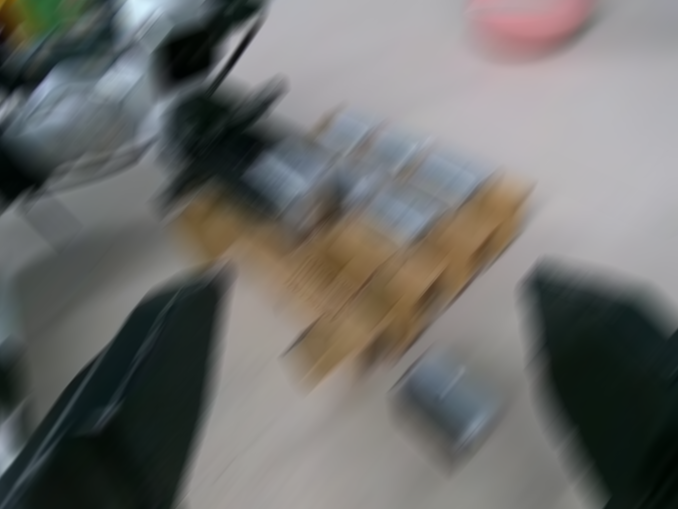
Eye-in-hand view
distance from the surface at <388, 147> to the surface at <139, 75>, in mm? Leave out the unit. 167
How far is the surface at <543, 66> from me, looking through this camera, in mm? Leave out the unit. 423
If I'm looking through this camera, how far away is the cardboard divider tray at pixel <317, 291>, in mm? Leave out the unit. 231
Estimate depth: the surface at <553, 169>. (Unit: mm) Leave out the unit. 321
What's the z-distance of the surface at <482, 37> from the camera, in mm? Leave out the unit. 488
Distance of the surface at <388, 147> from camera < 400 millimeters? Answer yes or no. Yes
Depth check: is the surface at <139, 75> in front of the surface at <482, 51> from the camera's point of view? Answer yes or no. Yes
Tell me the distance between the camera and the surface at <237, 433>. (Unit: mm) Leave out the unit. 229
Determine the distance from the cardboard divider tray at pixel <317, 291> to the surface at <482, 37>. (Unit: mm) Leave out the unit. 418
